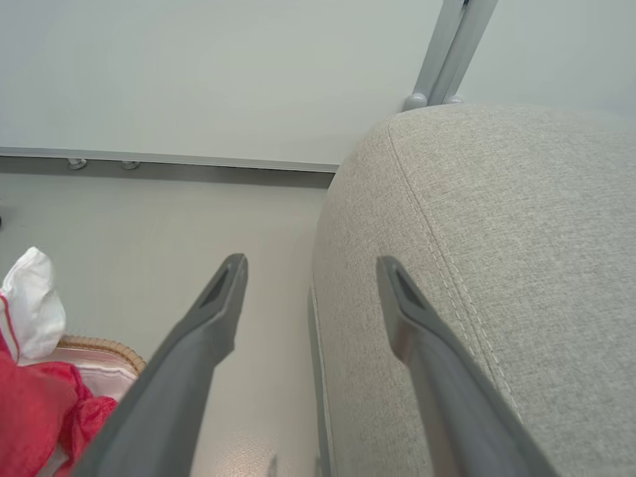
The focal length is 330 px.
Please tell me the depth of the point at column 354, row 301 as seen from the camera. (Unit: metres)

0.251

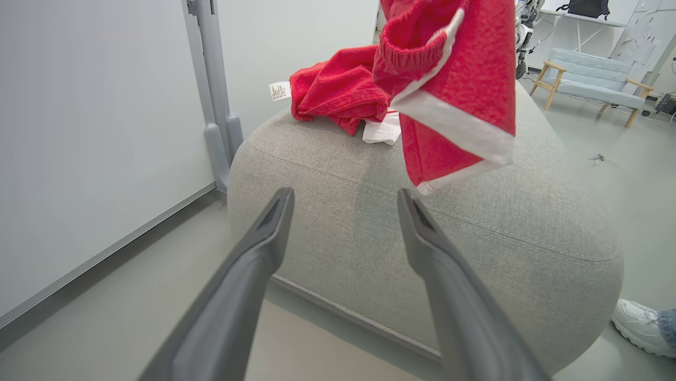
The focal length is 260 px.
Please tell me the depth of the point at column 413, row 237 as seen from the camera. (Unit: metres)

0.083

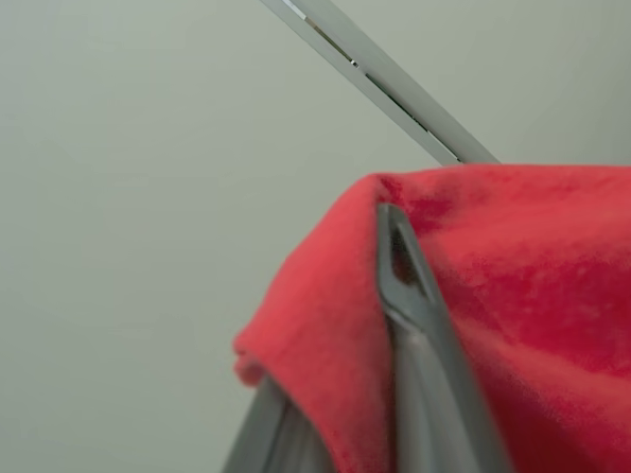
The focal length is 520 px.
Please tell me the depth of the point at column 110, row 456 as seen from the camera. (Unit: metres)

0.446

